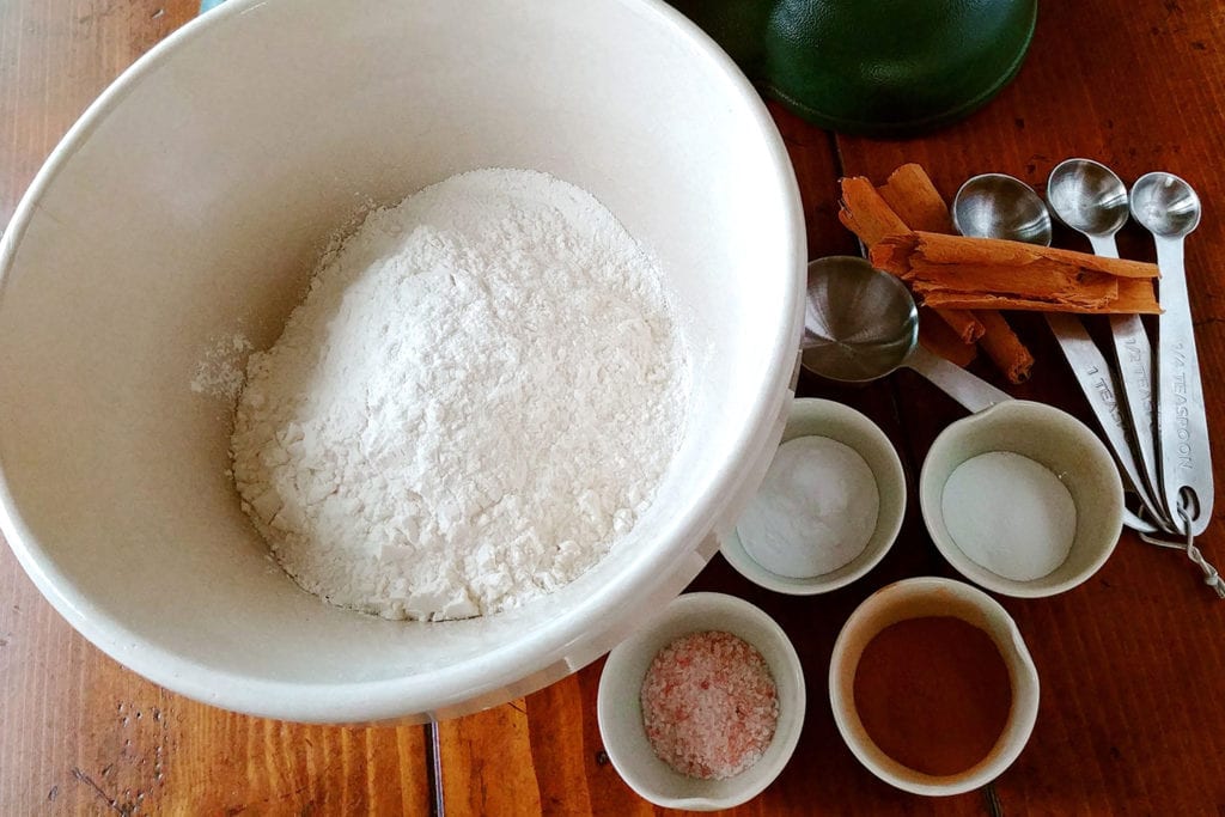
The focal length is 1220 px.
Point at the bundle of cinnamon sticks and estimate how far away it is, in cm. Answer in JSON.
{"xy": [979, 272], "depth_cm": 36.7}
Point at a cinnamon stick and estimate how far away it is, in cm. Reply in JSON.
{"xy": [1013, 273], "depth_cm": 36.5}
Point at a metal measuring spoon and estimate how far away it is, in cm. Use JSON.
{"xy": [1176, 352], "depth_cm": 36.2}
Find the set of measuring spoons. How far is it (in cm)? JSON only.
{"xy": [1111, 388], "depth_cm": 36.3}
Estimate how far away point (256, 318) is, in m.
0.339
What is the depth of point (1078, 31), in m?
0.404
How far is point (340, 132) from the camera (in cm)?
33.5
